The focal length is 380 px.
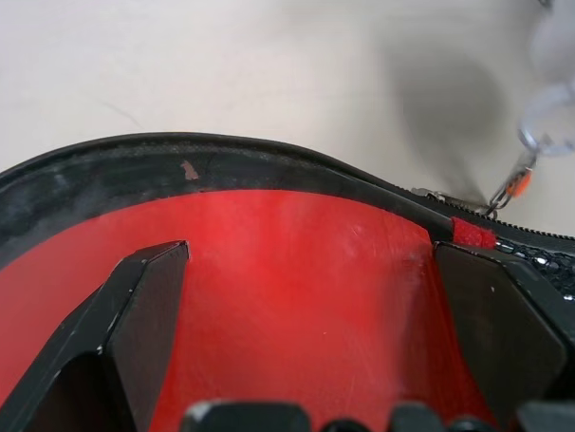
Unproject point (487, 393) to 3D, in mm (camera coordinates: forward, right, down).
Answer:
(76, 41, 37)

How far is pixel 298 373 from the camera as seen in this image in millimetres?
92

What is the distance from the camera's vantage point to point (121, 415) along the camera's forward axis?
0.063 metres

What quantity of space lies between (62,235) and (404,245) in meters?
0.099

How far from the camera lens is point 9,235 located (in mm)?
110

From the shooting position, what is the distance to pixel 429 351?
92 mm

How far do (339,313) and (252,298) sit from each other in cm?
2.3

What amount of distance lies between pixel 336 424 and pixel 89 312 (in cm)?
4.6

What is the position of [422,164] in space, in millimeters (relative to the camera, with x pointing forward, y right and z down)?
(177, 64, -24)

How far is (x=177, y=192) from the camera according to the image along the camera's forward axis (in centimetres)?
11.9

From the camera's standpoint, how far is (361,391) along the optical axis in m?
0.090

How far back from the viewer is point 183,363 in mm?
93

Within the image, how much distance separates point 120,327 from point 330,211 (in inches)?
2.71

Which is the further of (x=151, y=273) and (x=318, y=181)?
(x=318, y=181)

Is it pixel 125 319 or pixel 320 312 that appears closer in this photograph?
pixel 125 319

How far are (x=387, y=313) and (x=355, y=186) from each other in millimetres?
40

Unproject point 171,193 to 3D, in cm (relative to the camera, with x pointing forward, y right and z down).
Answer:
(11.9, -3.7, -0.7)

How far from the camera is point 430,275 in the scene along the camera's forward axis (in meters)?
0.104

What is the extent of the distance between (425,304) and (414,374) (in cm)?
1.9

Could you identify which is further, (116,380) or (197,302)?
(197,302)

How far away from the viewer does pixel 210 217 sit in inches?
4.30
